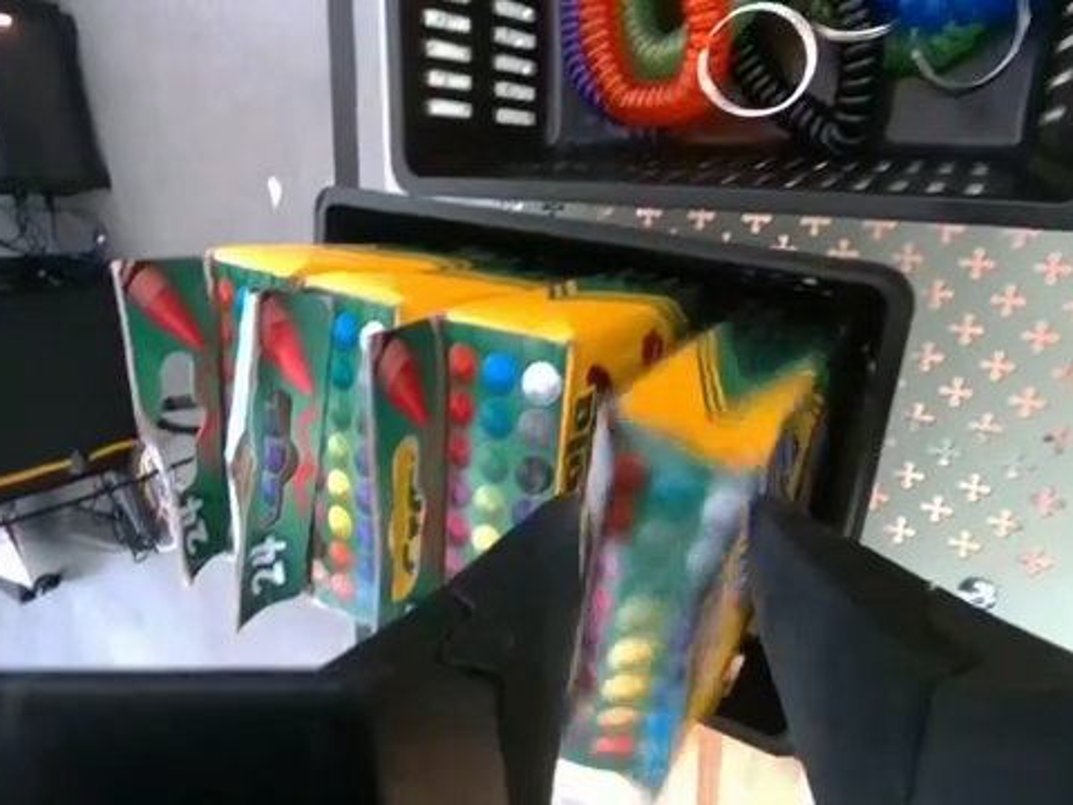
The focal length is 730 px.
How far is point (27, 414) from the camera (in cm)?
180.0
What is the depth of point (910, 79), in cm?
16.7
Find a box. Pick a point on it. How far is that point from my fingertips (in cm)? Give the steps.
Where the fingertips would meet: at (670, 536), depth ≈ 11.0 cm
Box: at (162, 287), depth ≈ 14.7 cm
Ahead = object depth − fingertip depth = 14.7 − 11.0 = 3.7 cm
Right of the fingertips ≈ -10.0 cm
Down from the fingertips ≈ -4.4 cm
Straight-line distance = √(ahead² + right² + down²) = √(3.7² + (-10.0)² + (-4.4)²) = 11.5 cm
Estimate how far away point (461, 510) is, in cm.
13.5
